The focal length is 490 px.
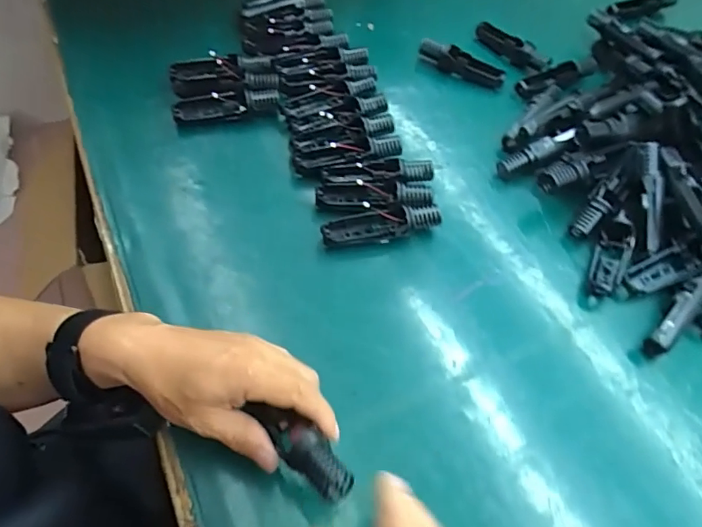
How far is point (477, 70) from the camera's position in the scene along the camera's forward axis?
670mm

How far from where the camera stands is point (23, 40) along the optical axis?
1302 mm

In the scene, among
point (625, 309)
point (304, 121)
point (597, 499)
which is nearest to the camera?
point (597, 499)

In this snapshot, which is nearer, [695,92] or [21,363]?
[21,363]

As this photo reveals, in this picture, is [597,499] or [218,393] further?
[597,499]

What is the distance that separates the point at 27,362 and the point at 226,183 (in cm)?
27.1

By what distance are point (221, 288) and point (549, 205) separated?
1.222 feet

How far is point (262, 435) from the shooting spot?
1.117ft

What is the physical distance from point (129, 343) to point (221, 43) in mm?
458

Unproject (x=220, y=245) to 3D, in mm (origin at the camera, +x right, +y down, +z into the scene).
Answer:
(-133, -18, 503)

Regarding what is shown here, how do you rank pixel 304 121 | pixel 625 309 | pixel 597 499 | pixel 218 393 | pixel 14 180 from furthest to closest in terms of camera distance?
pixel 14 180
pixel 304 121
pixel 625 309
pixel 597 499
pixel 218 393

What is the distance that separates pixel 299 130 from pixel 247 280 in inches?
7.95

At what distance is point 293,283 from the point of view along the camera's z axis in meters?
0.482

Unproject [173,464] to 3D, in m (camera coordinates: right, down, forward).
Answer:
(-0.135, 0.153, 0.373)

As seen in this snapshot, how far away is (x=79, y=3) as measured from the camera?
2.339ft

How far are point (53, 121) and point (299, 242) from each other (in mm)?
1349

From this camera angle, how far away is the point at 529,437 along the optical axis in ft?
1.323

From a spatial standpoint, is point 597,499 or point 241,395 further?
point 597,499

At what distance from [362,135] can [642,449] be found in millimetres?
409

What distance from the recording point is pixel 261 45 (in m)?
0.652

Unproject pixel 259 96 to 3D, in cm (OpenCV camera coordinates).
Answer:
(-10.9, -19.7, 58.5)

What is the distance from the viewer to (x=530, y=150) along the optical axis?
55.5 centimetres

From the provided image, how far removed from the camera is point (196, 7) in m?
0.700
